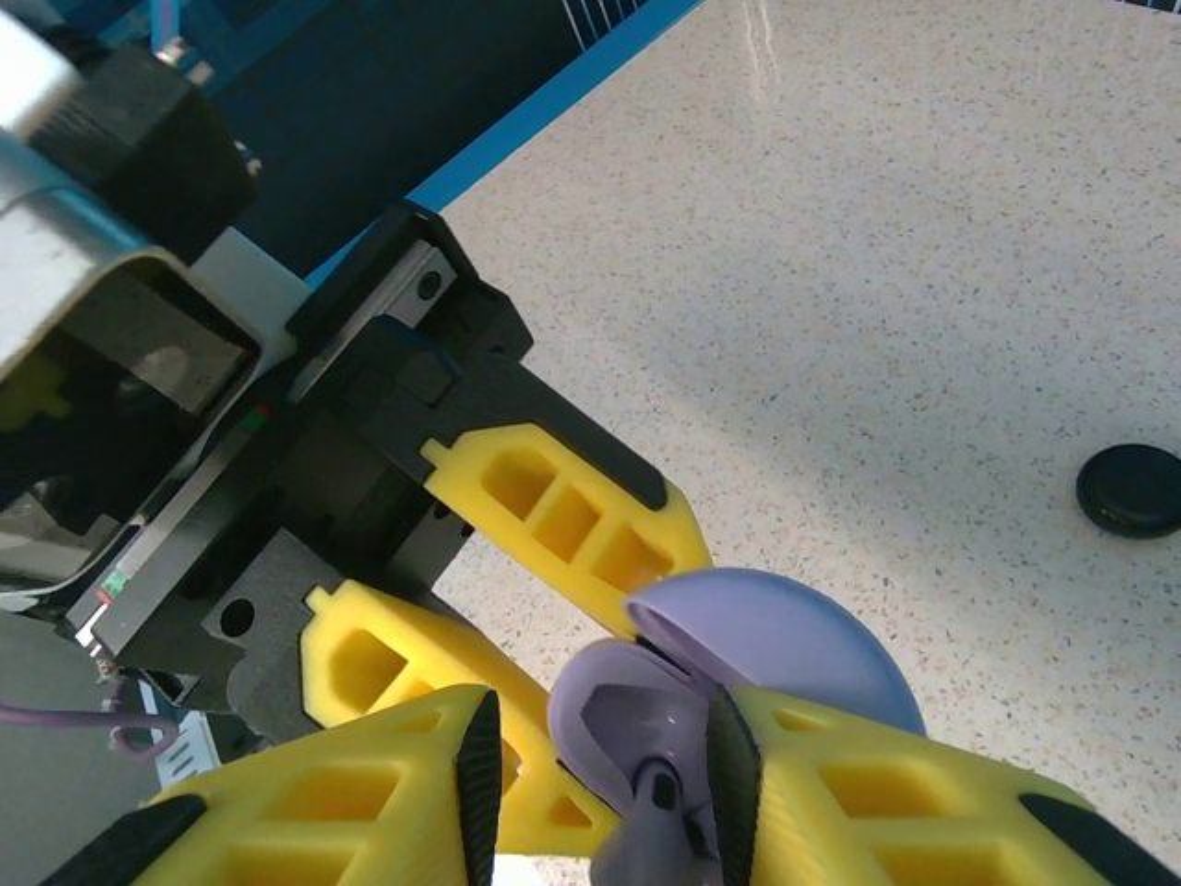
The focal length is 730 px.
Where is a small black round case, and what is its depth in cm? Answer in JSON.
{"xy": [1130, 488], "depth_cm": 34.8}
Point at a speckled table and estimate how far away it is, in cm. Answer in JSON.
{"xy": [886, 277], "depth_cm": 47.8}
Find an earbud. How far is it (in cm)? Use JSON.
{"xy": [663, 820], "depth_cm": 9.4}
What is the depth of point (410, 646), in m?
0.111
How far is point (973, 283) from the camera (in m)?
0.453
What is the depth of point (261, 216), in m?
0.677
